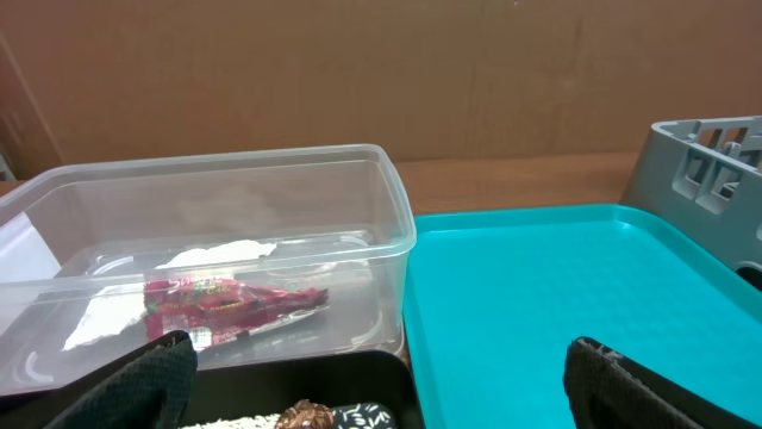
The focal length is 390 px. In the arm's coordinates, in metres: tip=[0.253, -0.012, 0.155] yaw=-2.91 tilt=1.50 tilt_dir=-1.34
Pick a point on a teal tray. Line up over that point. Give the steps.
Teal tray: at (530, 279)
Where the gripper would land: below the image
Error right in the image ≈ 0.137 m
Error up in the image ≈ 0.216 m
Image right, in the arm's axes = (cos(yaw), sin(yaw)) = (cos(-2.91), sin(-2.91)) = (-0.973, -0.230)
Image up, in the arm's axes = (-sin(yaw), cos(yaw)) = (0.230, -0.973)
Move = error right × image right + error up × image up = 0.137 × (-0.973, -0.230) + 0.216 × (0.230, -0.973) = (-0.084, -0.242) m
New position = tip + move = (0.253, -0.012) + (-0.084, -0.242) = (0.169, -0.254) m
Length of the move = √((-0.084)² + (-0.242)²) = 0.256 m
Lined up to begin with (within 0.02 m)? 0.256 ≥ 0.02, so no
